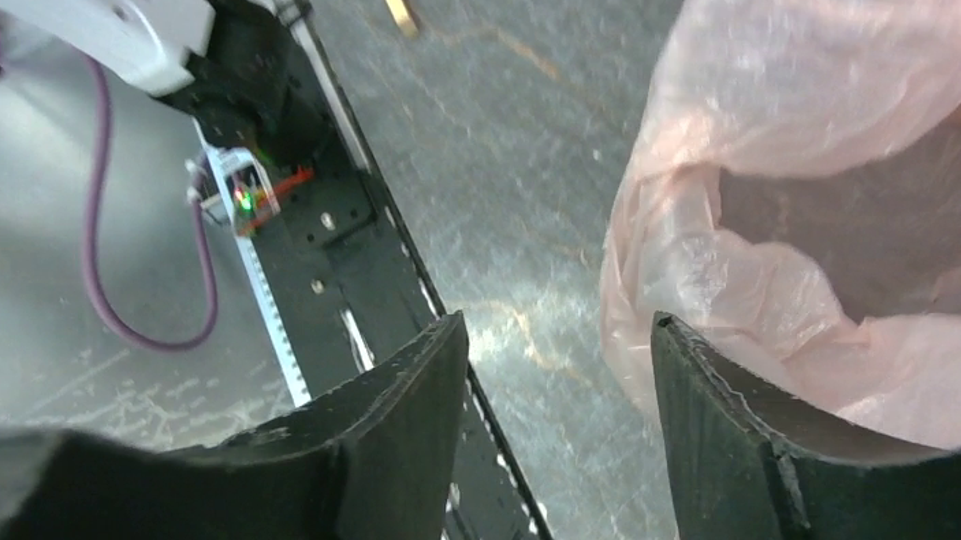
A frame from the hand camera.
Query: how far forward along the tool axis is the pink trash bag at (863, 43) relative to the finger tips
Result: Approx. 0.071 m
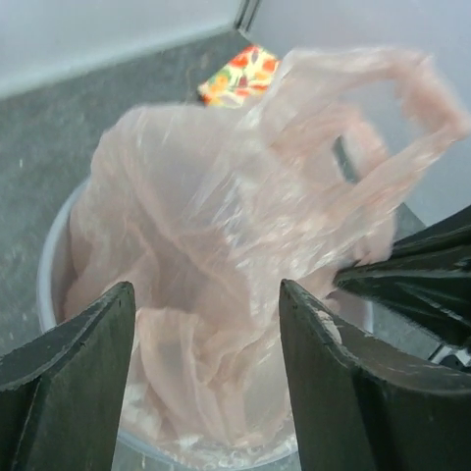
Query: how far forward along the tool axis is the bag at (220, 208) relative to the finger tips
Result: Approx. 0.068 m
